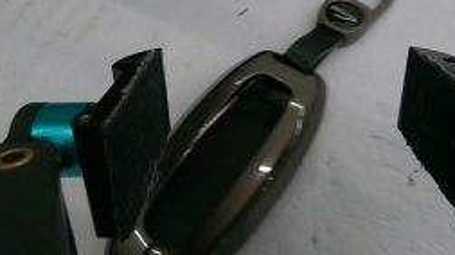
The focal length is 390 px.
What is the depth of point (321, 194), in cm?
12.8
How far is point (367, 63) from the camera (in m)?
0.156
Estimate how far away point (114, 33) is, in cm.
16.5
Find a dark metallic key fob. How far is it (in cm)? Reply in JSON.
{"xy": [241, 137], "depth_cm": 13.4}
